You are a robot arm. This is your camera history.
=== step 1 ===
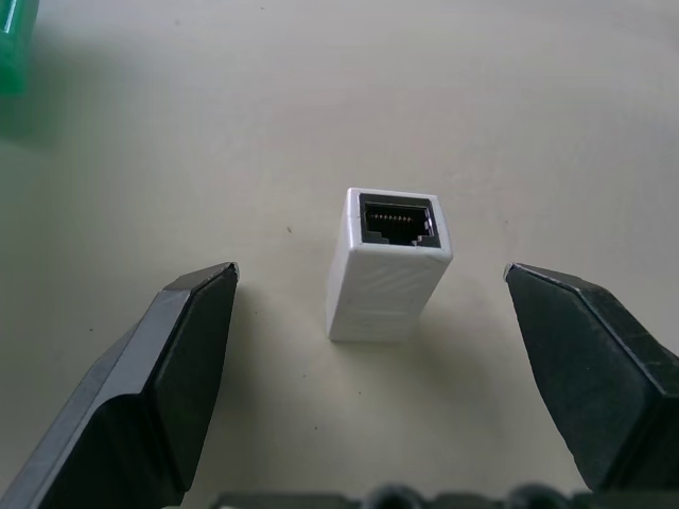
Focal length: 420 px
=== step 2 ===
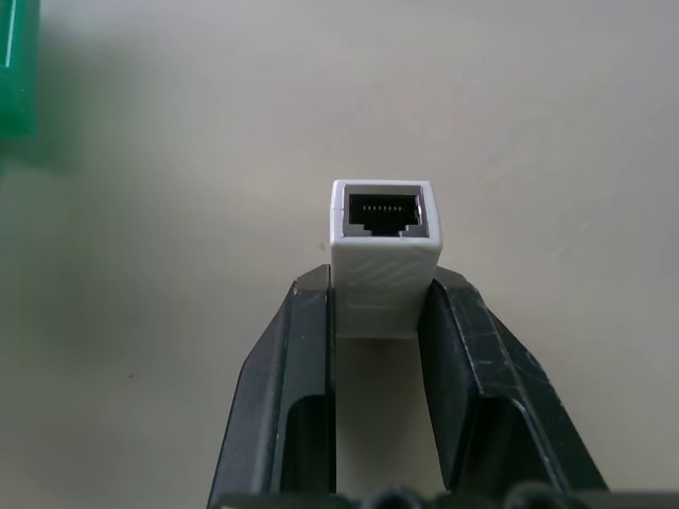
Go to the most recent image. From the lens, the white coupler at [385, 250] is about 76 mm away.
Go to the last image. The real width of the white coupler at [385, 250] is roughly 20 mm.
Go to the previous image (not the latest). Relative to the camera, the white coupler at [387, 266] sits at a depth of 85 mm.
